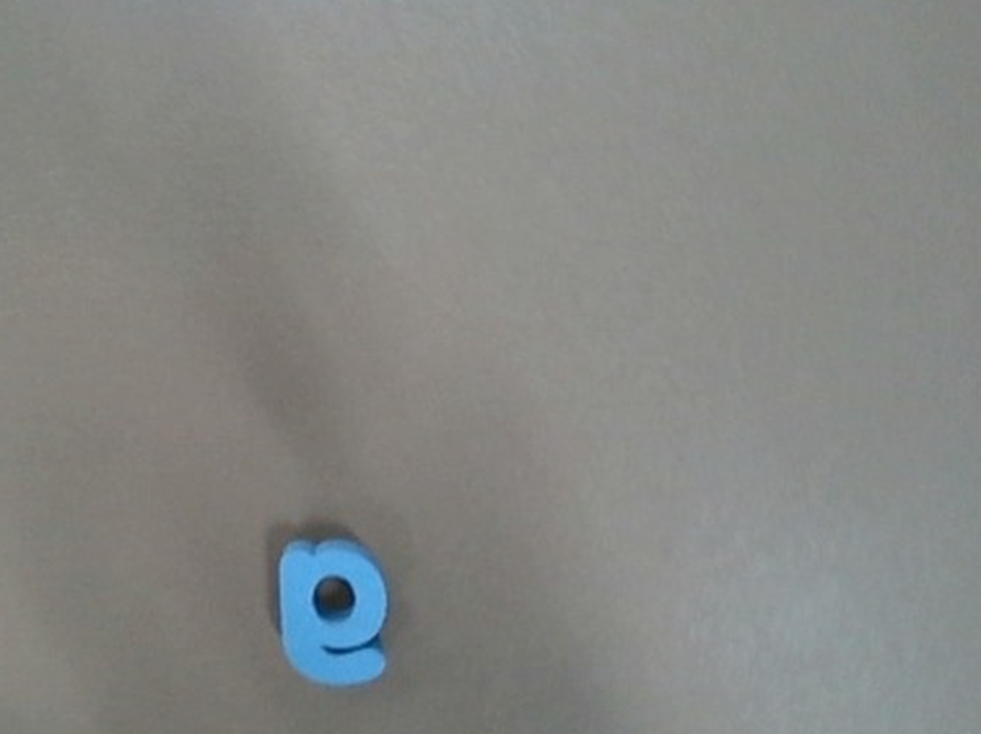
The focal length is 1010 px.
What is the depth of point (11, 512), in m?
0.228
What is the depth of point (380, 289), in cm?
21.2
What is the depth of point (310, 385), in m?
0.218
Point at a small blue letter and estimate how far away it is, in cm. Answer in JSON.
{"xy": [330, 641], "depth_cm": 22.7}
